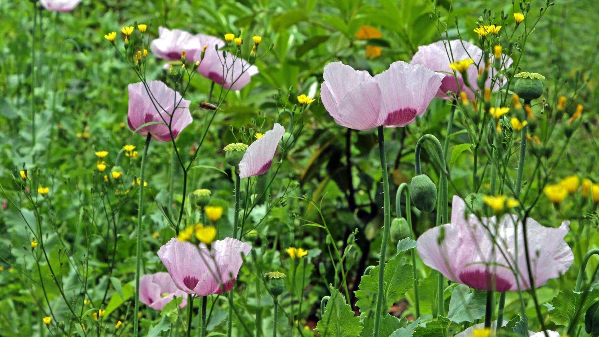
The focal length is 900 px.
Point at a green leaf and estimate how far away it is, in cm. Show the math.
Location: (390, 287)
Edges: (356, 305), (411, 266)
Size in pixels = sqrt((411 - 356)^2 + (305 - 266)^2) = 67 px
Physical size ≈ 4.7 cm
Depth = focal length * physical size / size in pixels = 900 * 4.7 / 67 = 63.1 cm
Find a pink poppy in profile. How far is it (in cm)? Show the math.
Location: (494, 252)
Edges: (416, 245), (573, 256)
Size in pixels = sqrt((573 - 416)^2 + (256 - 245)^2) = 157 px
Physical size ≈ 9.1 cm
Depth = focal length * physical size / size in pixels = 900 * 9.1 / 157 = 52.2 cm
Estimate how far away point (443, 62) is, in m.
0.694
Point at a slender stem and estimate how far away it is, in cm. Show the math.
Location: (138, 235)
Edges: (134, 336), (149, 132)
Size in pixels = sqrt((149 - 134)^2 + (336 - 132)^2) = 205 px
Physical size ≈ 15.6 cm
Depth = focal length * physical size / size in pixels = 900 * 15.6 / 205 = 68.5 cm
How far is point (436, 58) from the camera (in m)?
0.696
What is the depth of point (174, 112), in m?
0.713
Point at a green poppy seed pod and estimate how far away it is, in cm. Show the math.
Location: (423, 193)
Edges: (419, 176), (428, 212)
Size in pixels = sqrt((428 - 419)^2 + (212 - 176)^2) = 37 px
Physical size ≈ 2.5 cm
Depth = focal length * physical size / size in pixels = 900 * 2.5 / 37 = 60.8 cm
